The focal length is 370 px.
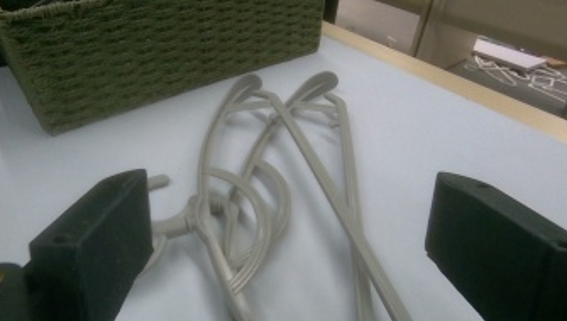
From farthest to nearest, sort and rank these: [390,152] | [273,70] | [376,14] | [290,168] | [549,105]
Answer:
[376,14] → [549,105] → [273,70] → [390,152] → [290,168]

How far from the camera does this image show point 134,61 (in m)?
0.366

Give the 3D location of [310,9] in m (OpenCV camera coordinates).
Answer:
(0.035, -0.199, 0.488)

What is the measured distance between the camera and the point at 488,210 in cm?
8.0

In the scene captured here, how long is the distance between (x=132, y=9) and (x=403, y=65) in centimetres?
39.7

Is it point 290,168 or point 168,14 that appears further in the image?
point 168,14

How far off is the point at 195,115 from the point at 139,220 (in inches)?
12.43

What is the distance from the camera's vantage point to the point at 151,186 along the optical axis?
0.985 feet

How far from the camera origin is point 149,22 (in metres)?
0.357

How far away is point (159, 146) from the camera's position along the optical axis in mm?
347

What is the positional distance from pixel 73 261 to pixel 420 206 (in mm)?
291

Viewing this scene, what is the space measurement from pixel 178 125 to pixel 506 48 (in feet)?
7.955

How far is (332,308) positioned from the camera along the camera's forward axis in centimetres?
23.3

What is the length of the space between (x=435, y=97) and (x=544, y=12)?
4.311 ft

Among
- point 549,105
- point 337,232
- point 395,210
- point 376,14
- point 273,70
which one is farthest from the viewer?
point 376,14

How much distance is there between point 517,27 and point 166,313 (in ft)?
5.665

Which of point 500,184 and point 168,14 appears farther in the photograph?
point 168,14

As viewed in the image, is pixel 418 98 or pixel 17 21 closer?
pixel 17 21

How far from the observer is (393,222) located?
0.967ft

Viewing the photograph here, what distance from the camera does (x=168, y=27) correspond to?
373 mm

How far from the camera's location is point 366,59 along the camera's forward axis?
1.740 feet

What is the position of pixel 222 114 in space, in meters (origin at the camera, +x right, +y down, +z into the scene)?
(-0.065, -0.049, 0.388)

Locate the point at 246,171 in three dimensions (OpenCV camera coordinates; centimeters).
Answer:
(-3.3, 1.0, 32.0)
